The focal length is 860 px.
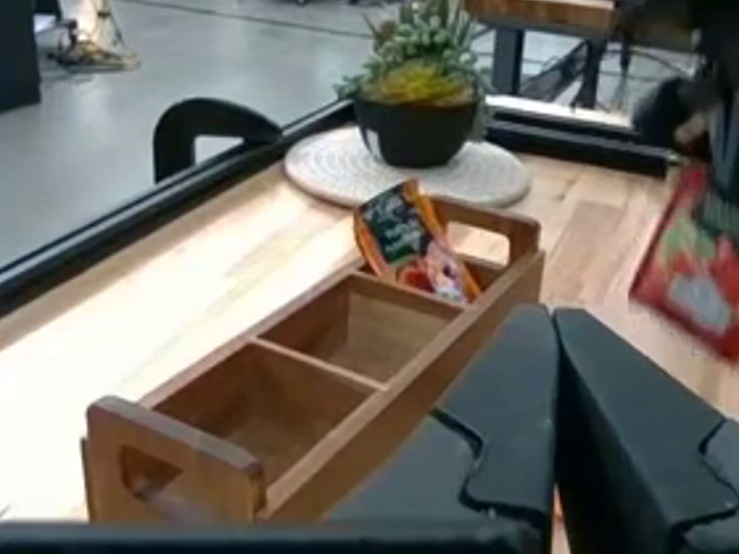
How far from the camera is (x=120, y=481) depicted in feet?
1.01

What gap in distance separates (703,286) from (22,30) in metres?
3.68

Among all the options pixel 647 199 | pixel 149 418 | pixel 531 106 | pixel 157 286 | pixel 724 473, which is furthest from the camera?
pixel 531 106

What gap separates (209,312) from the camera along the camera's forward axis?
48.1 centimetres

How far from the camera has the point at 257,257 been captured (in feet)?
1.79

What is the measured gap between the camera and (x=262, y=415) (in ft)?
1.25

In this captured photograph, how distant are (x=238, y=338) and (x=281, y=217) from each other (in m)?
0.24

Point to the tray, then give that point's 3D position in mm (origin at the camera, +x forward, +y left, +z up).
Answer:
(328, 381), at (361, 15, -42)

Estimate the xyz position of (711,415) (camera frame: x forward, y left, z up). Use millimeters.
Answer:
(72, -30, -12)

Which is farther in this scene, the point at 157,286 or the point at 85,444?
the point at 157,286

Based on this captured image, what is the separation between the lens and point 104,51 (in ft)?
13.31

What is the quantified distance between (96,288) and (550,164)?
41.7cm

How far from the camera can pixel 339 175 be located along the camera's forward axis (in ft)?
2.25

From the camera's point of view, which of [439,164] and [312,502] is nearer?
[312,502]

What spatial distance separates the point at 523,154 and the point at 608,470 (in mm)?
746

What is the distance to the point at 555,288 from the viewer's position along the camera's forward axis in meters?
0.53

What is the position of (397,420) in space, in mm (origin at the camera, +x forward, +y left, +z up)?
(351, -12, -57)

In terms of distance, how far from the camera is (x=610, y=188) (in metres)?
0.70
